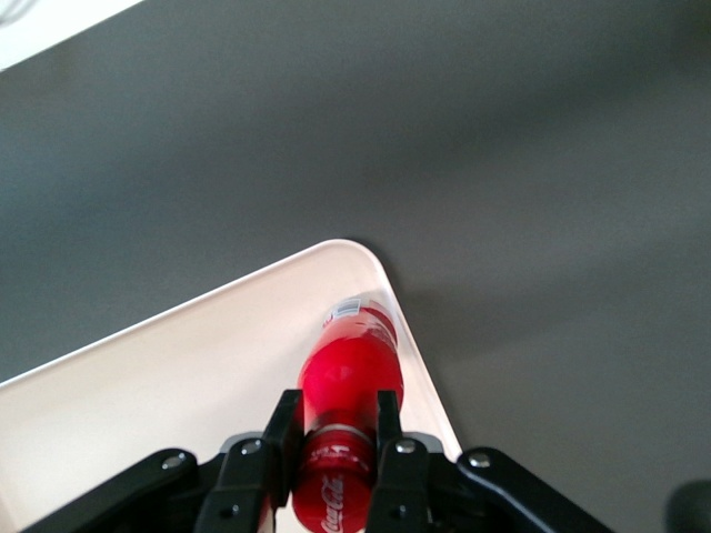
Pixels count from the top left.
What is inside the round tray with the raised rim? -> The tray isn't round; its sides are straight.
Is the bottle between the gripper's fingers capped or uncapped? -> Capped
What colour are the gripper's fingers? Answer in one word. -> Black
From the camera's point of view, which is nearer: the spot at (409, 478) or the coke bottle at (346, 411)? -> spot at (409, 478)
